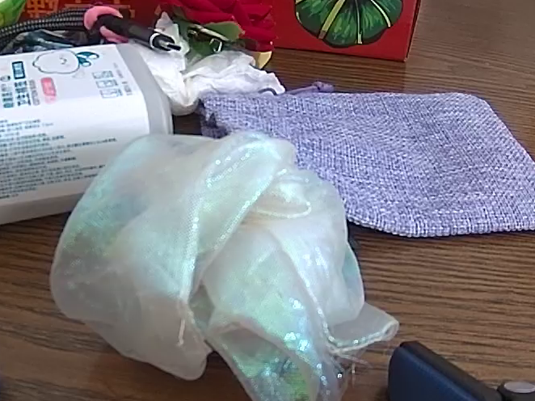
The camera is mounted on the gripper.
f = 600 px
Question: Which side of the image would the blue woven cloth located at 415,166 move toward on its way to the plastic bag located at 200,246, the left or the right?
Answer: left

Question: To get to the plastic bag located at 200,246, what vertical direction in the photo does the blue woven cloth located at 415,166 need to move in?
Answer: down

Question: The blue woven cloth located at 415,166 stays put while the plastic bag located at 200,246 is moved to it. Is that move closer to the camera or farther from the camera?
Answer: farther

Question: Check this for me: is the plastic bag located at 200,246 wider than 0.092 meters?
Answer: no

